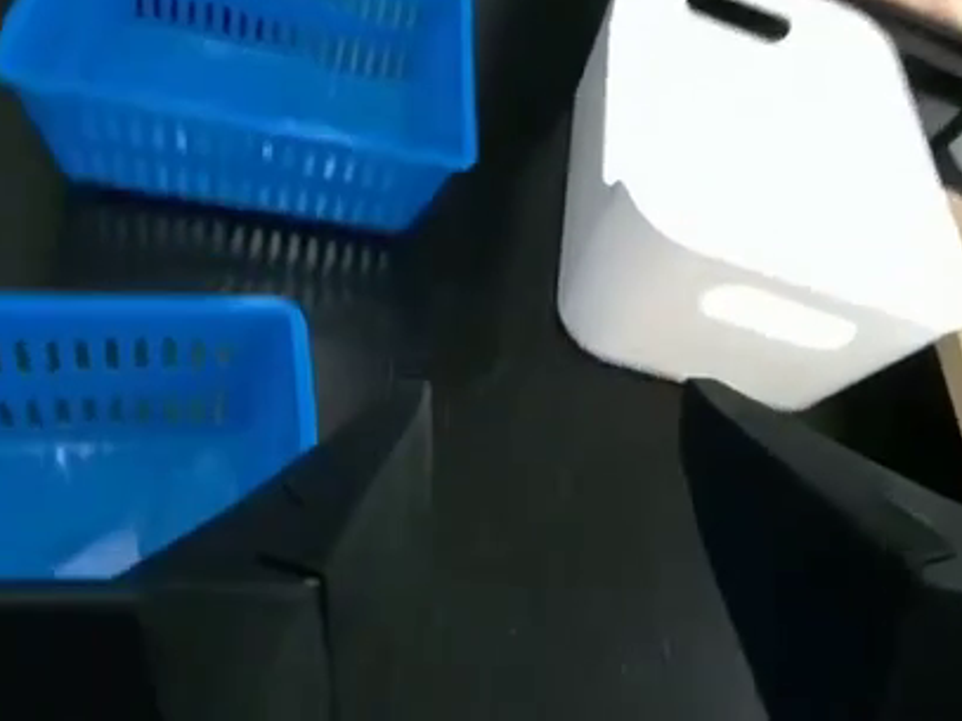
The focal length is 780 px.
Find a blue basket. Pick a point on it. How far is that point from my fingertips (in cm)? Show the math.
Where the fingertips would meet: pixel (579, 425), depth ~ 10.9 cm
Blue basket: pixel (232, 57), depth ~ 34.1 cm
Forward = object depth - fingertip depth = 34.1 - 10.9 = 23.2 cm
Right of the fingertips ~ -12.9 cm
Down from the fingertips ~ -12.1 cm
Distance = sqrt(forward**2 + right**2 + down**2) = sqrt(23.2**2 + (-12.9)**2 + (-12.1)**2) = 29.2 cm
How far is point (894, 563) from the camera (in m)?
0.063
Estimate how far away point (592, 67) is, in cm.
36.8
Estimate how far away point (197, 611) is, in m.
0.037
